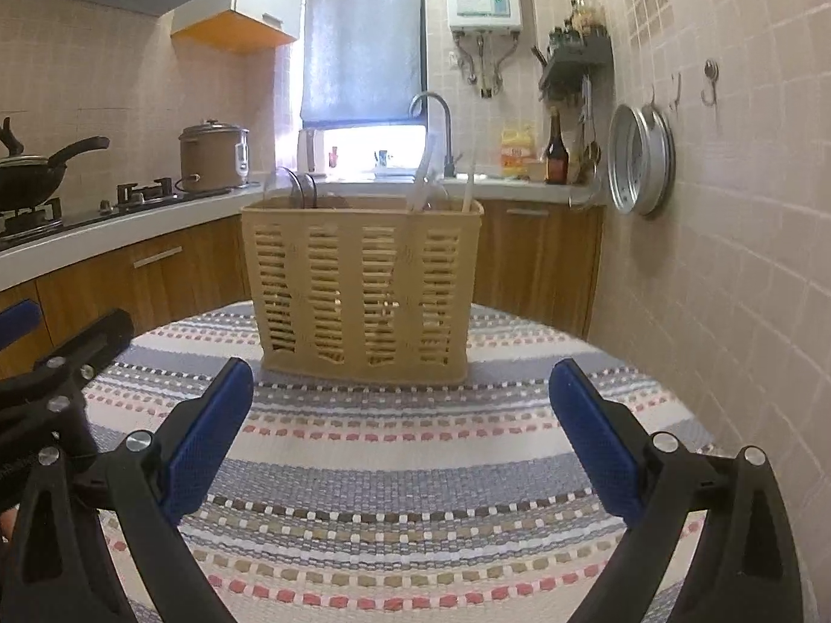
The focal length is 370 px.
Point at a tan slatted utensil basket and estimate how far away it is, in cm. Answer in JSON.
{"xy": [360, 286], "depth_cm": 27.2}
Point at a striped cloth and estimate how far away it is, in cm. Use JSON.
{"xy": [363, 520], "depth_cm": 16.9}
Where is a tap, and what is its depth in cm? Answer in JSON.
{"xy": [447, 164], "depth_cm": 157.1}
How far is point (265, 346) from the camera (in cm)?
30.5
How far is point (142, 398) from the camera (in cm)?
24.5
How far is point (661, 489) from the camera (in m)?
0.049
